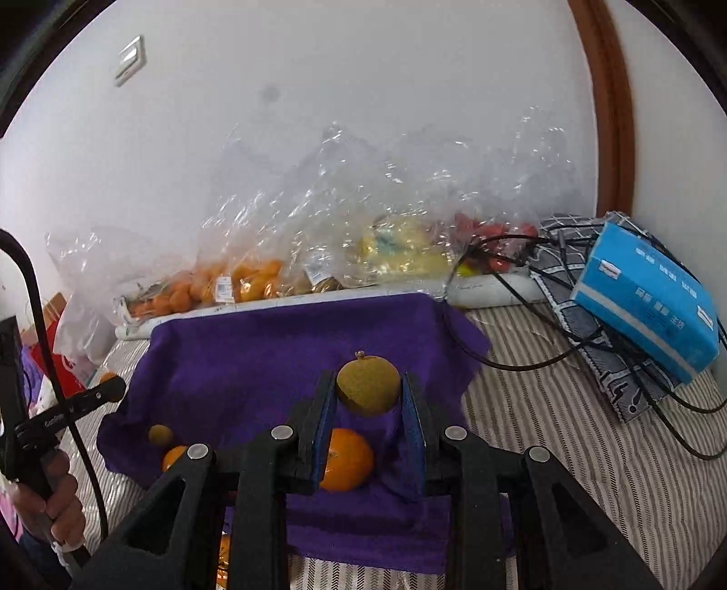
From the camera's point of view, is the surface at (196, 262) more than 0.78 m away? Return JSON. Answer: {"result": false}
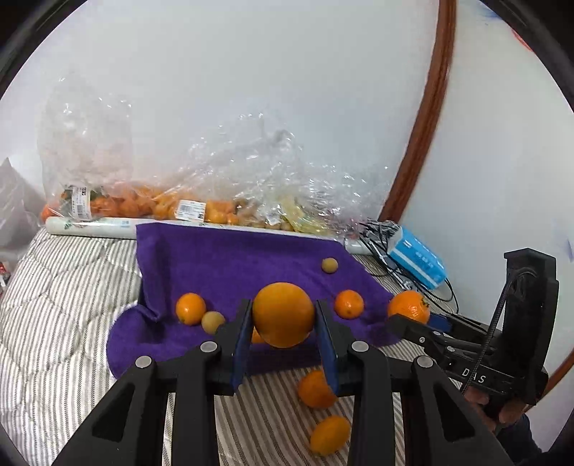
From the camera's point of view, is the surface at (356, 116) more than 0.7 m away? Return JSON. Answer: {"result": false}
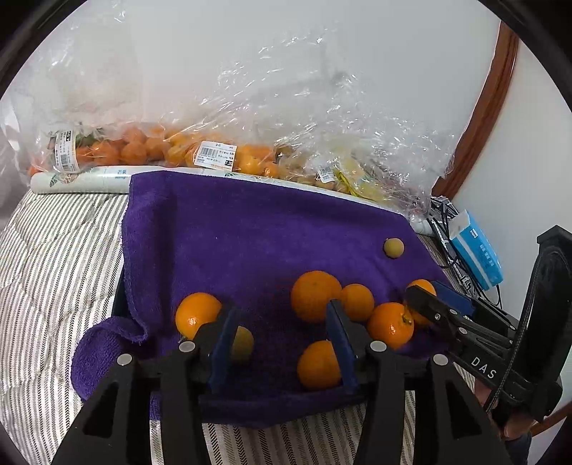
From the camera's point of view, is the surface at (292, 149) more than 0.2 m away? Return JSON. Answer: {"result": true}
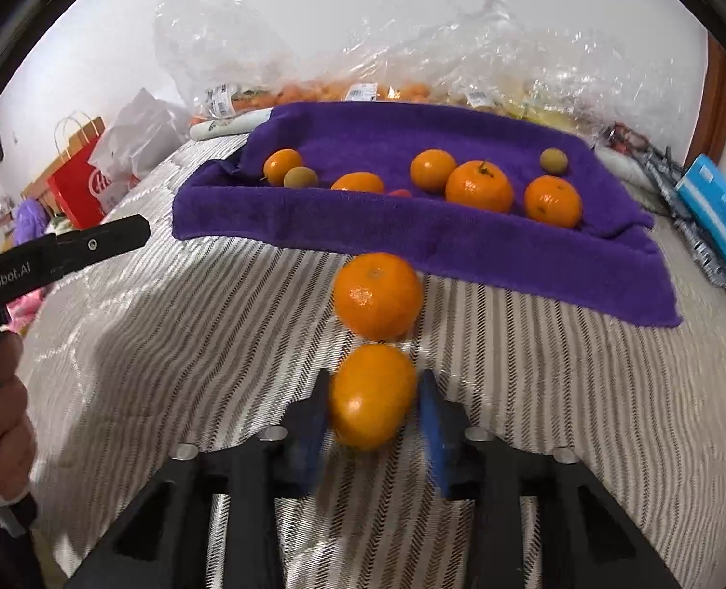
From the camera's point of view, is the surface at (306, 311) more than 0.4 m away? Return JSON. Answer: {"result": false}
